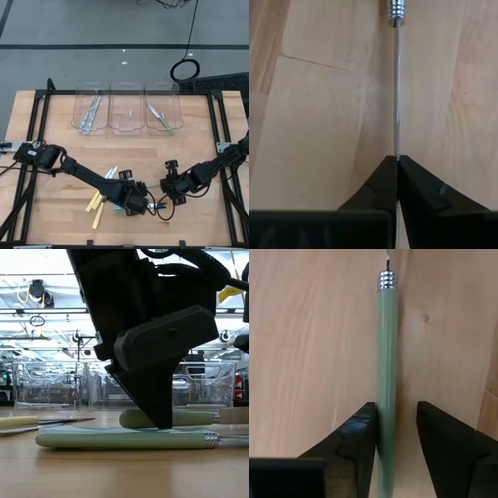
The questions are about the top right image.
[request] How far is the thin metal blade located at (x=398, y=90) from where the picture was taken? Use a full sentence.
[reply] The camera is separated from the thin metal blade located at (x=398, y=90) by 118 millimetres.
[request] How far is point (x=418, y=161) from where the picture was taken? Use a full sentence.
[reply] The camera is separated from point (x=418, y=161) by 118 millimetres.
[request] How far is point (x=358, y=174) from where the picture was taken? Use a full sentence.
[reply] The camera is separated from point (x=358, y=174) by 112 millimetres.
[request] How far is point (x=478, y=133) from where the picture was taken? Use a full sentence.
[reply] The camera is separated from point (x=478, y=133) by 125 millimetres.
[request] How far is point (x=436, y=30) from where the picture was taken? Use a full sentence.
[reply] The camera is separated from point (x=436, y=30) by 124 millimetres.
